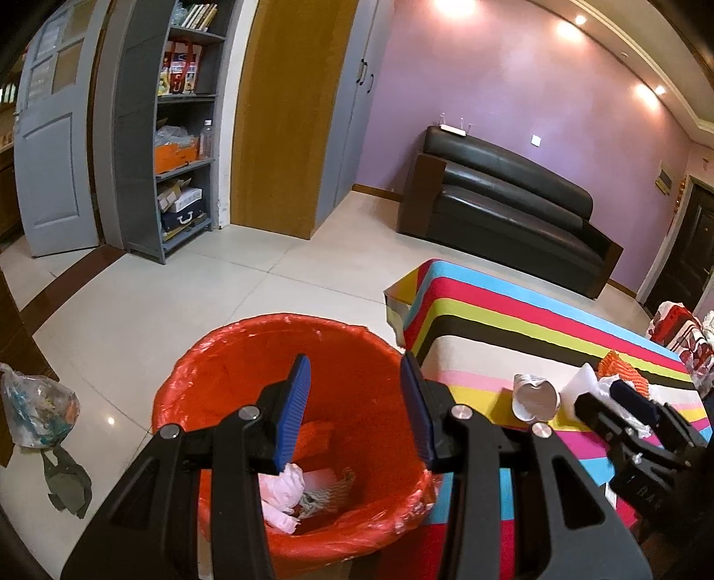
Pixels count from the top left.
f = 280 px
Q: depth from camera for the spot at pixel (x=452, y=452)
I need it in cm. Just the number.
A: 6.7
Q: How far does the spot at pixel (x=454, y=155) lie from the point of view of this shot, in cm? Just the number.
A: 187.9
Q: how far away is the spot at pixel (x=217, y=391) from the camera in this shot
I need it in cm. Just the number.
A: 28.2
